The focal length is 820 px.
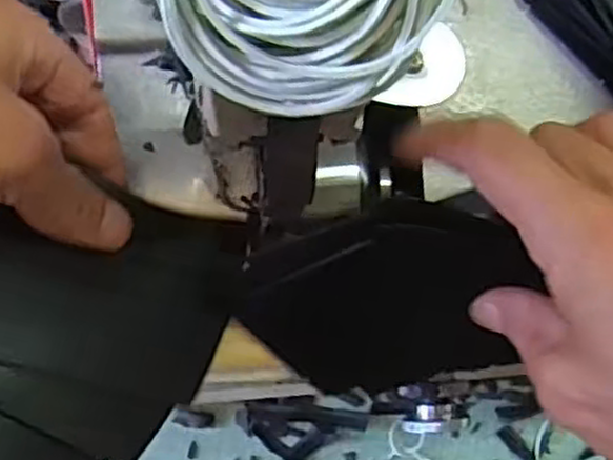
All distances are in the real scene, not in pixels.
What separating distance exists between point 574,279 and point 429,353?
19.3cm

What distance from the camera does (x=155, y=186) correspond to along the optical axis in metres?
0.317

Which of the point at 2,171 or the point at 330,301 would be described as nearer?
the point at 2,171

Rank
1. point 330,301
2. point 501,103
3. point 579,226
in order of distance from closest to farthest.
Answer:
point 579,226 → point 501,103 → point 330,301

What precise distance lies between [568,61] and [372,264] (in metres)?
0.141

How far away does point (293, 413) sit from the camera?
0.444 m

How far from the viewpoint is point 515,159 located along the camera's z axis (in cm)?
23.4

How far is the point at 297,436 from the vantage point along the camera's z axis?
0.449 m

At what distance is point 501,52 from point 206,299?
15.2 cm

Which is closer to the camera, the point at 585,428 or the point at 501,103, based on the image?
the point at 585,428

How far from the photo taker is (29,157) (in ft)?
0.754

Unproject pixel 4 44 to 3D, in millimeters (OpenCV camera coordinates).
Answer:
(-84, -52, 239)

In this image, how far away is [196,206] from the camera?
1.036 ft

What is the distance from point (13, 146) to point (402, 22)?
0.414 feet

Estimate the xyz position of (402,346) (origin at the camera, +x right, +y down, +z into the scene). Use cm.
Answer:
(4.9, 6.0, 41.2)

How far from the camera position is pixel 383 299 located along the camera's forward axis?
0.412 m

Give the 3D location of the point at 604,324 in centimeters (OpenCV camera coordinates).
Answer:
(8.1, 2.6, 21.5)

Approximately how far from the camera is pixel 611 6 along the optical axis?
0.988ft

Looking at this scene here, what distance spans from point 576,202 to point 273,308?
22.4cm

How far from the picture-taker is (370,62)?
149 mm

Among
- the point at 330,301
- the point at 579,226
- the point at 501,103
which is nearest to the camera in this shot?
the point at 579,226

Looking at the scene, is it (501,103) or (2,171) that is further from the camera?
(501,103)

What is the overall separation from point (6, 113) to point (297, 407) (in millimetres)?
266
